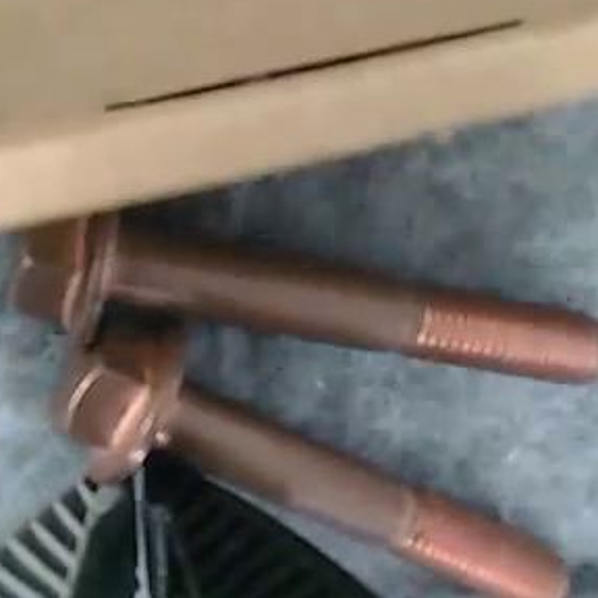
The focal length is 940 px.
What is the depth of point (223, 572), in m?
0.10
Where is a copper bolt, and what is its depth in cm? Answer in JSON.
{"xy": [79, 262], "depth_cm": 11.8}
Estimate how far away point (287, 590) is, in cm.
9.9
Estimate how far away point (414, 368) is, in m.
0.14
